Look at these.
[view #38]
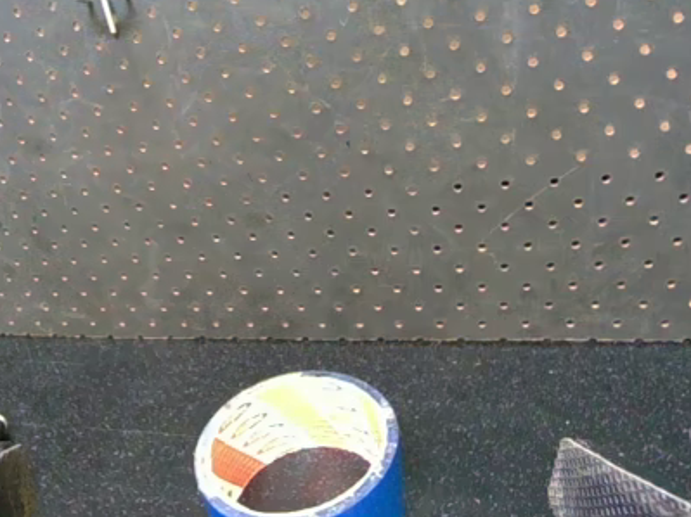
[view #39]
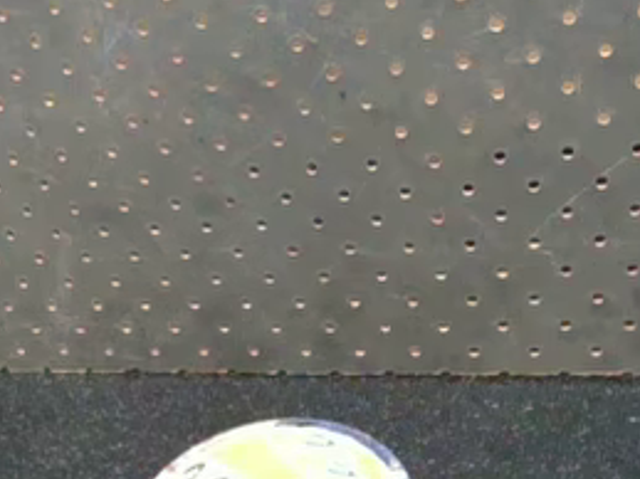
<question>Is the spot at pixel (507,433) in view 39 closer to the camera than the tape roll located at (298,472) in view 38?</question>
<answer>no</answer>
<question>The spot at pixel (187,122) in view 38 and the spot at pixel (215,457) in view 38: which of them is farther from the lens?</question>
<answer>spot at pixel (187,122) in view 38</answer>
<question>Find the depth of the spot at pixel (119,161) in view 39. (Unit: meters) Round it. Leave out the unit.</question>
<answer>0.37</answer>
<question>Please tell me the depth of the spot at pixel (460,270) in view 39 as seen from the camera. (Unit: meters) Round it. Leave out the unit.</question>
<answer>0.36</answer>
